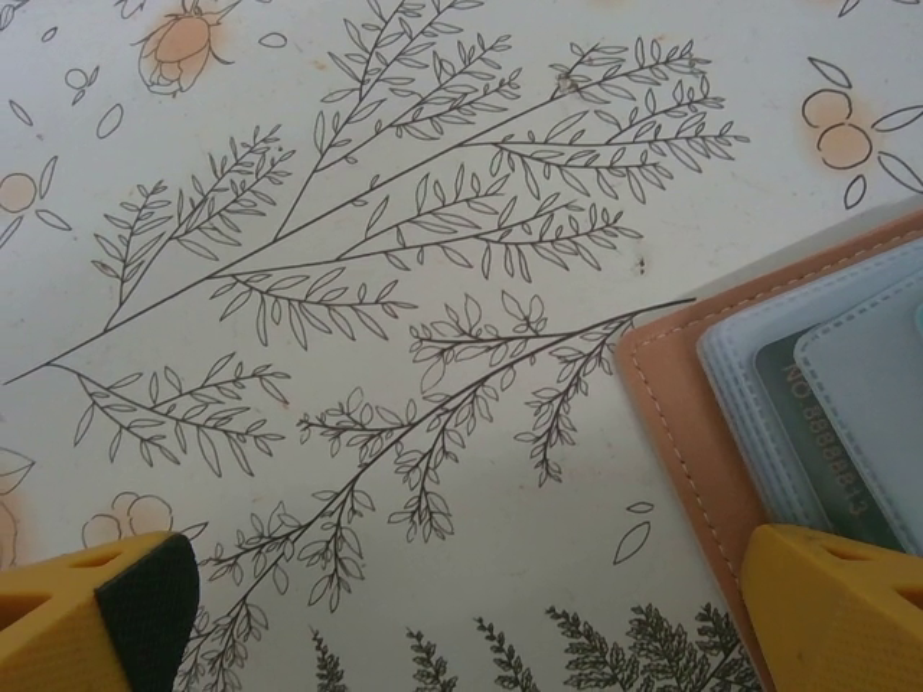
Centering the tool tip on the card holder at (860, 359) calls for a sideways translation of 0.064 m right.
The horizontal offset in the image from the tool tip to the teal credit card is 0.061 m right.
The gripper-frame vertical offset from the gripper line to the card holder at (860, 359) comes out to 0.030 m up.
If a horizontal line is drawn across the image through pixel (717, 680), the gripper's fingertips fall above it.
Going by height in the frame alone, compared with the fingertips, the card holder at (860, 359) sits higher.
